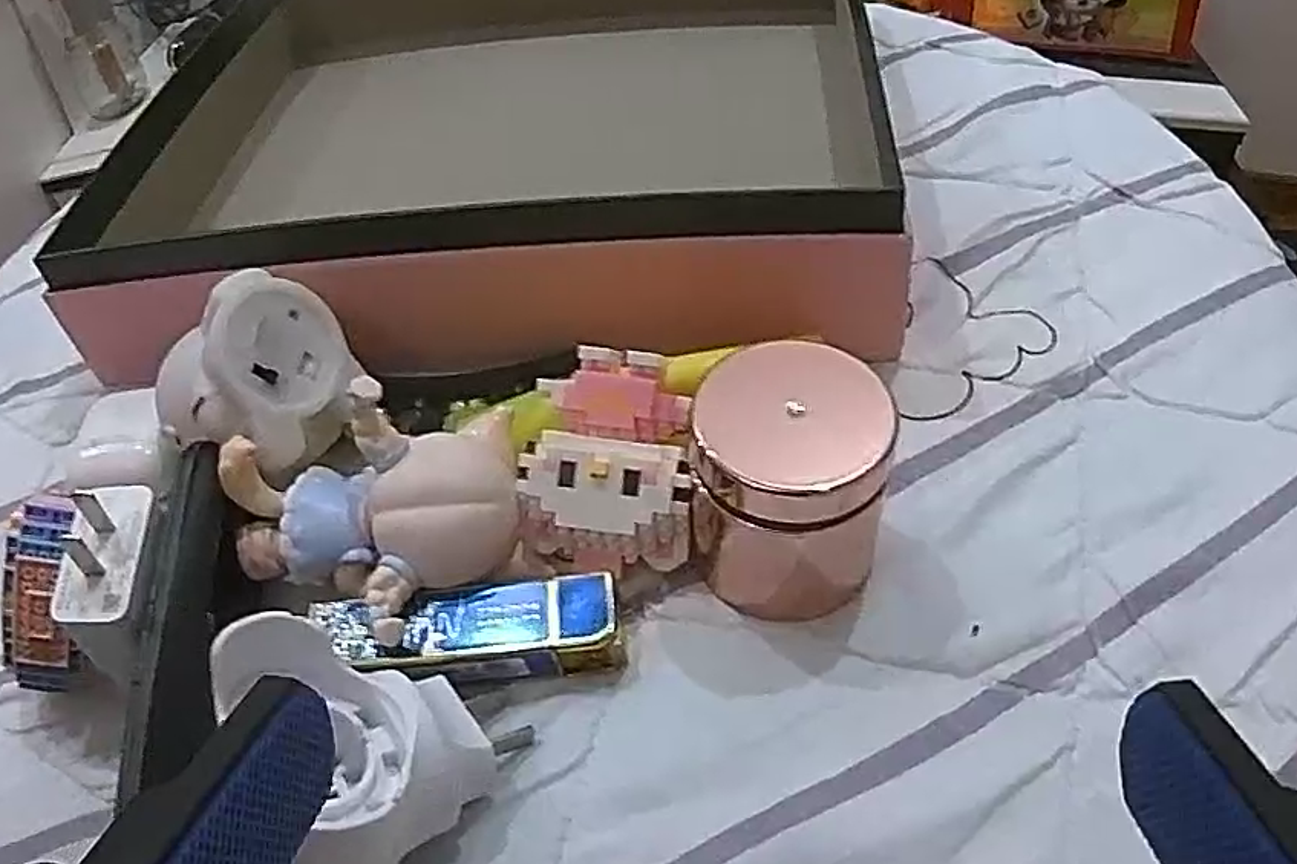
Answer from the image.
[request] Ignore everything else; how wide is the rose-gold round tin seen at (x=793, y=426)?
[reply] about 0.040 m
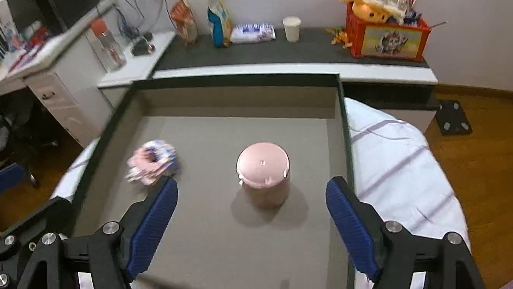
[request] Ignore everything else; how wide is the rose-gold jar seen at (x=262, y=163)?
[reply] about 0.042 m
